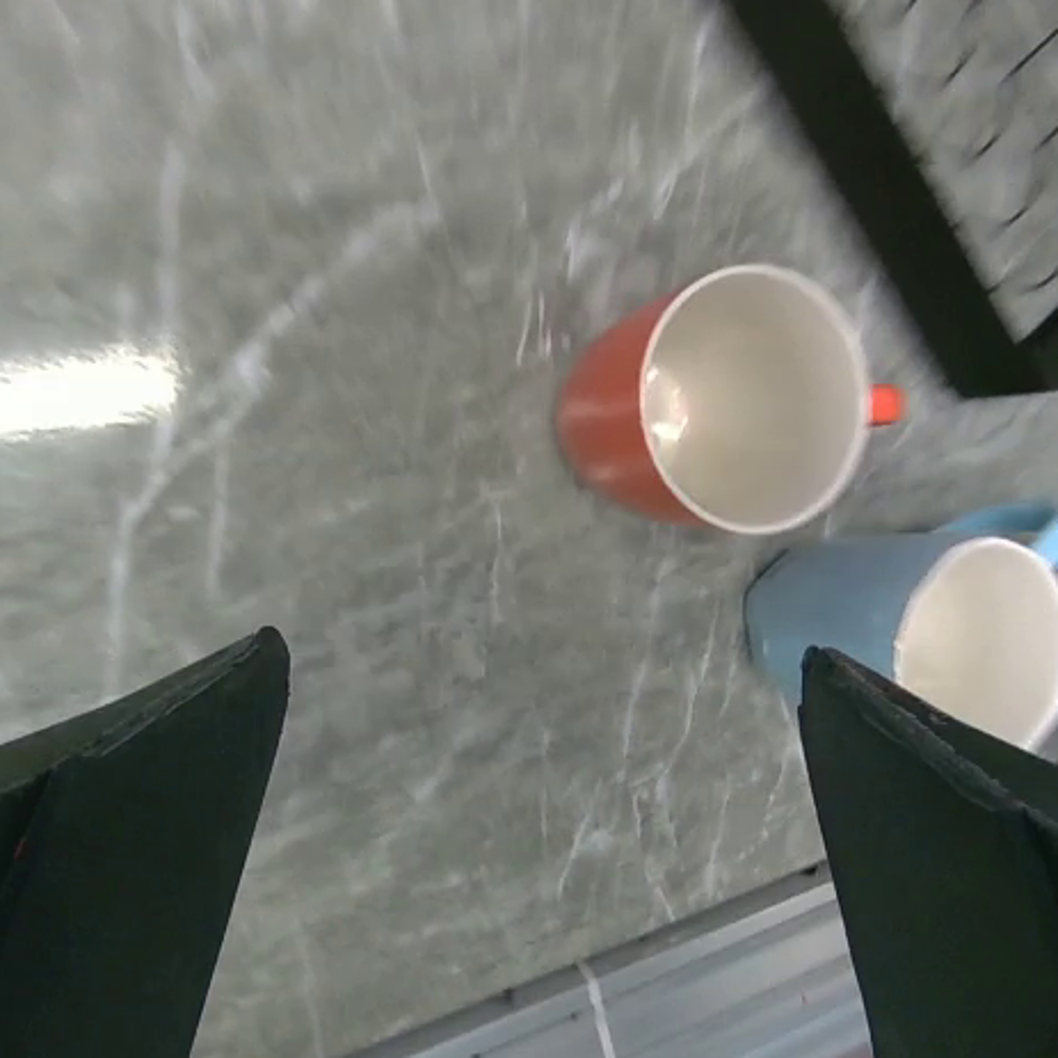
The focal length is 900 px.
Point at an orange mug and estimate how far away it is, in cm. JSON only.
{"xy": [725, 405], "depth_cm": 35.2}
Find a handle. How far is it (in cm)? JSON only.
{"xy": [1054, 531], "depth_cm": 32.8}
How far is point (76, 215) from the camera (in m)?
0.292
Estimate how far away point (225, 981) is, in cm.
32.6
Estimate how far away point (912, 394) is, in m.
0.425
